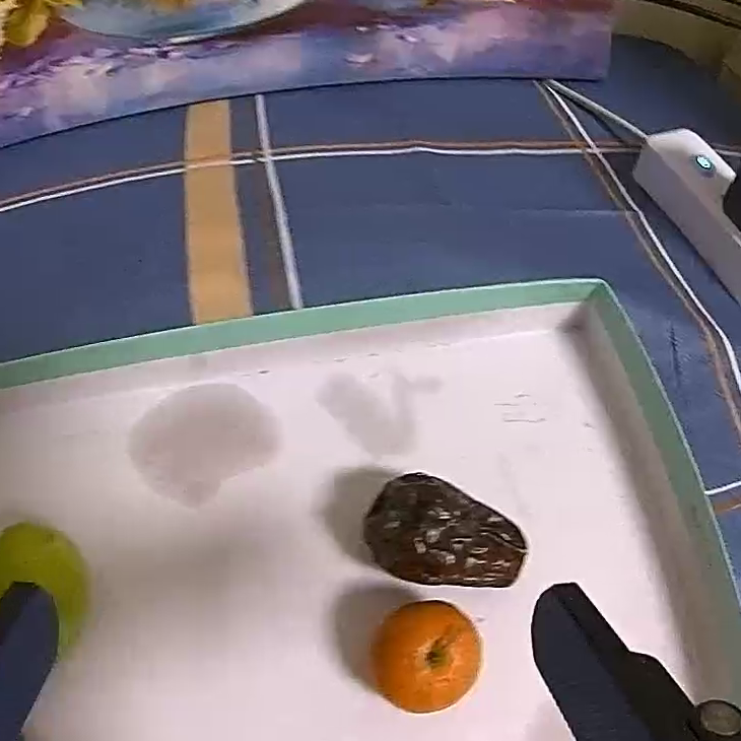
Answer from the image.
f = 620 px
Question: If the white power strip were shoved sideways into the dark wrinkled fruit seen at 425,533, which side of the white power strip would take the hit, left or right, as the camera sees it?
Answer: Left

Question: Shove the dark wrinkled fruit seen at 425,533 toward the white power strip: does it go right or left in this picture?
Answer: Right

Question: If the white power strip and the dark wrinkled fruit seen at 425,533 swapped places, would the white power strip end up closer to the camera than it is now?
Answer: Yes

